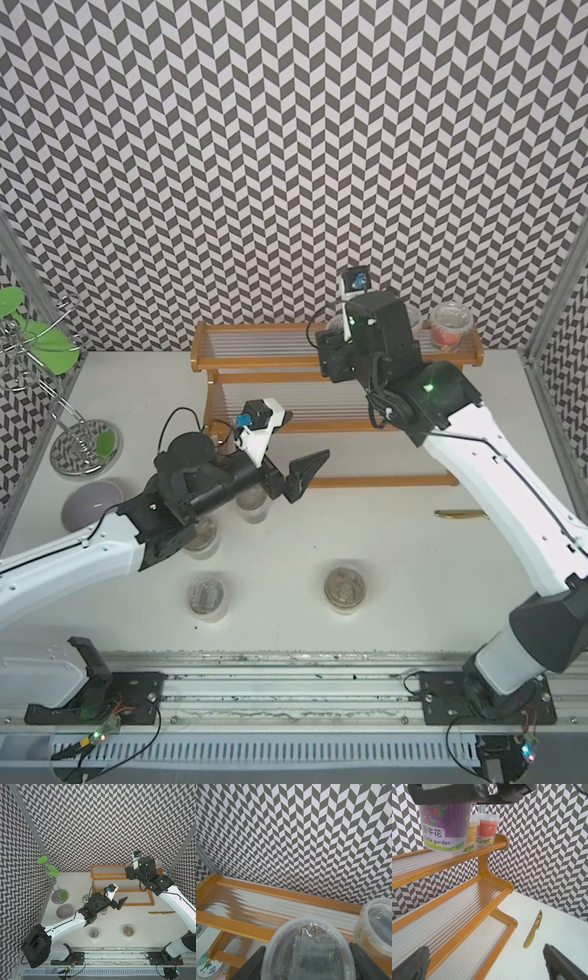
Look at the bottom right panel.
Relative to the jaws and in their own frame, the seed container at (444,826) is 3.7 cm to the left, 7.7 cm up and 7.8 cm forward.
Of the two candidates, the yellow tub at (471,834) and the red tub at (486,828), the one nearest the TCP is the yellow tub.
